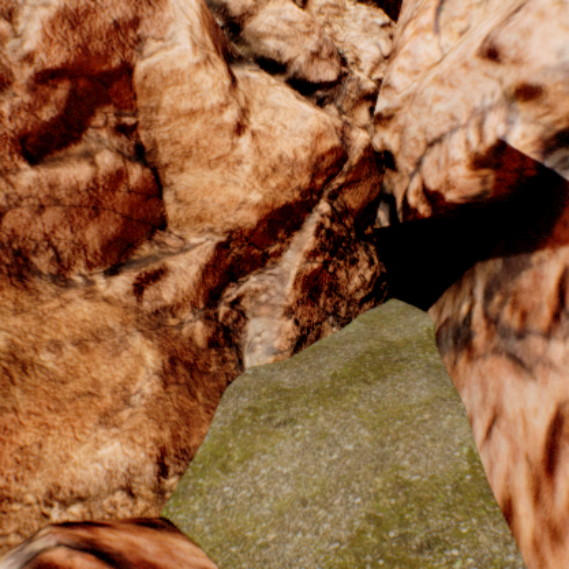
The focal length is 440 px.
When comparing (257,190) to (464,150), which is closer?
(464,150)

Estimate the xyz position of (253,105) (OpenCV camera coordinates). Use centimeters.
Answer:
(-57, -331, 781)

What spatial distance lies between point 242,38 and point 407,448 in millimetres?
8340

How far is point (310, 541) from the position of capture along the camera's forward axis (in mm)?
6242

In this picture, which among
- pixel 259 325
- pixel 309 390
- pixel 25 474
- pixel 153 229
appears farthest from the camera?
pixel 259 325

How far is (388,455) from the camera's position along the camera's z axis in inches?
283

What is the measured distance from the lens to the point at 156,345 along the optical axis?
7.97 meters

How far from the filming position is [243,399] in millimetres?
8967

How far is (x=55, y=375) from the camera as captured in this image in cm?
650

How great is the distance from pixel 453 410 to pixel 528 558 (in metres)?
2.69

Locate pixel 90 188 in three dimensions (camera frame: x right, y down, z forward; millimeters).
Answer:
(-3077, -1553, 7050)

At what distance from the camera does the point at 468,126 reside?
275 inches

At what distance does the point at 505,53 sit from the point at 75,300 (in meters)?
7.63

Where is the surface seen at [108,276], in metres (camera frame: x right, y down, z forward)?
(-2.98, -0.17, 7.64)

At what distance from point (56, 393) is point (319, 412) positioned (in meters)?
4.31

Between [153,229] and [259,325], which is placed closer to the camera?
[153,229]

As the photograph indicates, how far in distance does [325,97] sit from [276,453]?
7.35 m

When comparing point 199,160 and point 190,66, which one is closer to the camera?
point 190,66

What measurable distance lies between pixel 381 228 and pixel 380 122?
2751 millimetres

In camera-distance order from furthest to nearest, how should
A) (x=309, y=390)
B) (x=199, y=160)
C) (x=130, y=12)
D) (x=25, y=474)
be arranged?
(x=309, y=390)
(x=199, y=160)
(x=130, y=12)
(x=25, y=474)

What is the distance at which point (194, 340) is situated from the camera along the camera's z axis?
884 cm

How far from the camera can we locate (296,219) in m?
9.11

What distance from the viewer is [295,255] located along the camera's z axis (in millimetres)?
9582
